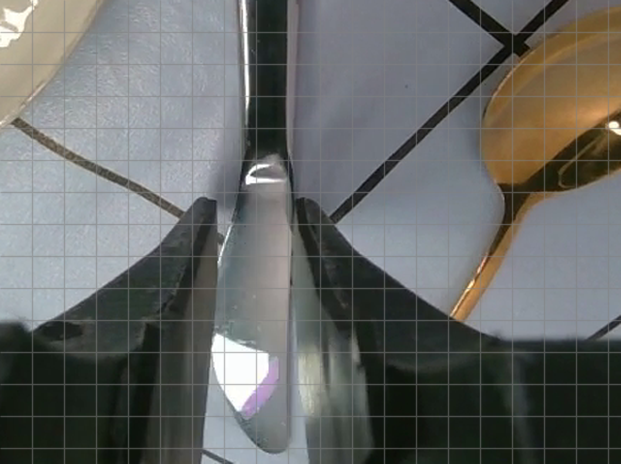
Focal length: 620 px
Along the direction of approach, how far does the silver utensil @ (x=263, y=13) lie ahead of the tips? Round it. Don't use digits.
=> two centimetres
